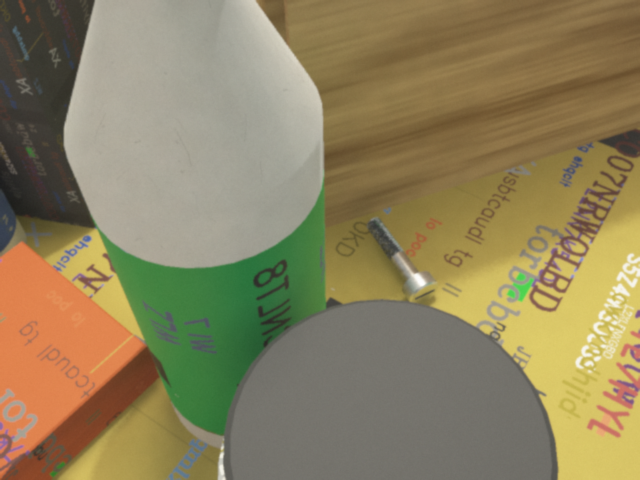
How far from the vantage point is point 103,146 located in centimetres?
16.2

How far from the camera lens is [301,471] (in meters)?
0.167

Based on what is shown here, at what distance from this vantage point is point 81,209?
1.120 feet

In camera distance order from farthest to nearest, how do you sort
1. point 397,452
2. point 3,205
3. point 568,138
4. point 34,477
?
point 568,138, point 3,205, point 34,477, point 397,452

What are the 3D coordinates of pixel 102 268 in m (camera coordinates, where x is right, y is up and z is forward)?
(-0.104, -0.014, 0.339)

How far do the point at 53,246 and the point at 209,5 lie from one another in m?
0.233

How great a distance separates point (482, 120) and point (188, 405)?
0.187 metres

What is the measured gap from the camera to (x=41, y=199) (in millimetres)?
342

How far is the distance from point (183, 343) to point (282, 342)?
4.2 centimetres

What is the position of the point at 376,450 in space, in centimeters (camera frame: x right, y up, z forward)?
(1.4, -5.1, 17.0)

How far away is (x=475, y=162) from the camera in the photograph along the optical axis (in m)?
0.358

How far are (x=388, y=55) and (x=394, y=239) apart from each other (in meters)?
0.091

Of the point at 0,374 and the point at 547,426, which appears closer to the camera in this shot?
the point at 547,426

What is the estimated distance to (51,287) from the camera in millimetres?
298

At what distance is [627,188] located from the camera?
14.36 inches

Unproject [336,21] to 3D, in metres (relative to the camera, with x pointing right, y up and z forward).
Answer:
(0.006, 0.080, 0.258)

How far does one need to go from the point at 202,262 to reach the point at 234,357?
51 millimetres

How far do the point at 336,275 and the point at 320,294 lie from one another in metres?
0.100

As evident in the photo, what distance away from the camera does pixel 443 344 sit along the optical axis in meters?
0.187

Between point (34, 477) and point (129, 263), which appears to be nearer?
point (129, 263)

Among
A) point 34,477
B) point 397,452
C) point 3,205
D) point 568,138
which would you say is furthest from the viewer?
point 568,138

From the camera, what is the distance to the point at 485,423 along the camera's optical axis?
0.174 m
